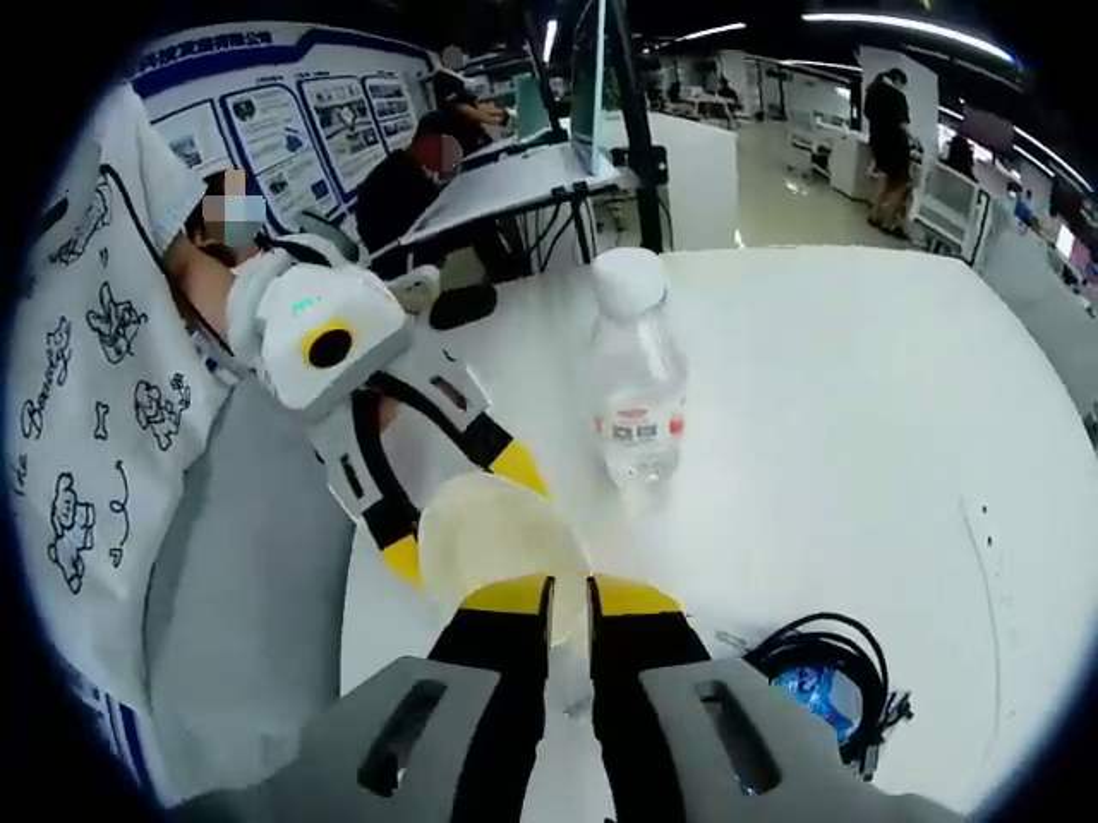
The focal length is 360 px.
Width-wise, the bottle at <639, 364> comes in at 4.9 centimetres.
